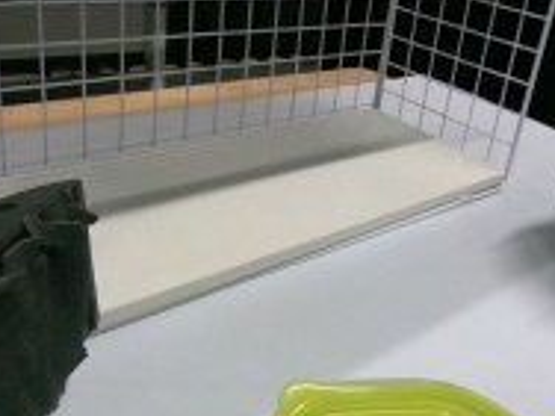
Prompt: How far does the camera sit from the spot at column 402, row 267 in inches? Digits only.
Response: 15.6

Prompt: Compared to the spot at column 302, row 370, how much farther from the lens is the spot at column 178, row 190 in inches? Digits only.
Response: 4.5

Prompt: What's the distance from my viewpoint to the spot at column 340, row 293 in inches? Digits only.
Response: 14.4

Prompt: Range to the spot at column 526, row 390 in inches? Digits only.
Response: 12.1

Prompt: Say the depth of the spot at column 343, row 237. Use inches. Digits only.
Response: 16.0

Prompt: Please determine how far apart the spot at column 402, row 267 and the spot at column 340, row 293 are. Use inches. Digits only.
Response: 2.1

